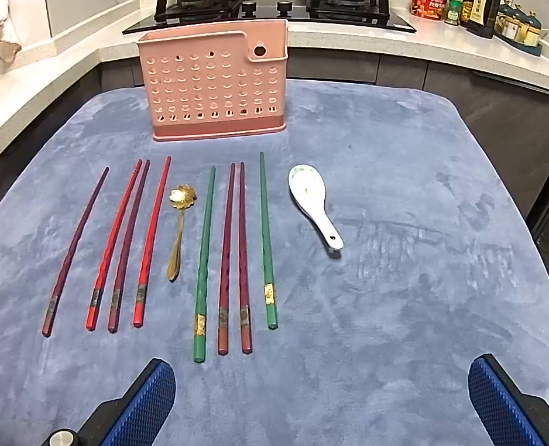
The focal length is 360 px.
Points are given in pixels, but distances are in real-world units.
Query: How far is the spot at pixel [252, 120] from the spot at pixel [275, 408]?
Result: 361 millimetres.
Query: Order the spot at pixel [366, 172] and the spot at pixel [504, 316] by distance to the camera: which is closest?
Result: The spot at pixel [504, 316].
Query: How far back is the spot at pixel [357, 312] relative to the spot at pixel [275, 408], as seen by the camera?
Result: 54 millimetres.
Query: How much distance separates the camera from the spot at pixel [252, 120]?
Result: 472 millimetres.
